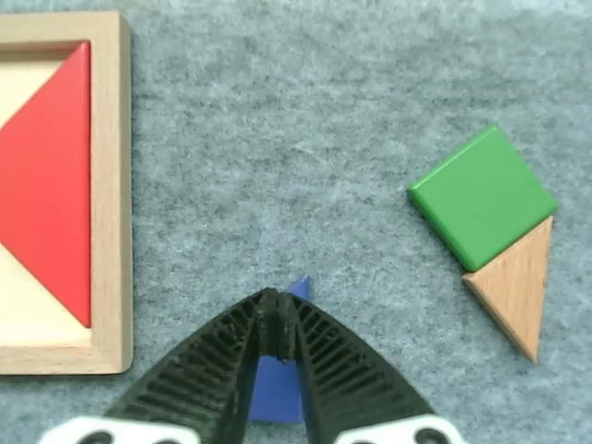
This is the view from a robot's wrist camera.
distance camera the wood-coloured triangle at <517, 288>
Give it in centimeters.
approx. 13.5 cm
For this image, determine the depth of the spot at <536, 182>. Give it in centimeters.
approx. 13.6 cm
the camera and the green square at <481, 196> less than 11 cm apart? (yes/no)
no
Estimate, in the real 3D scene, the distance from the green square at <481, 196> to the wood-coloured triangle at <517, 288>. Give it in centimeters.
approx. 3.2 cm
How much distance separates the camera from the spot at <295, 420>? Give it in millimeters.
approx. 132 mm
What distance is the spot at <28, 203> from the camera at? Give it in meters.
approx. 0.136 m
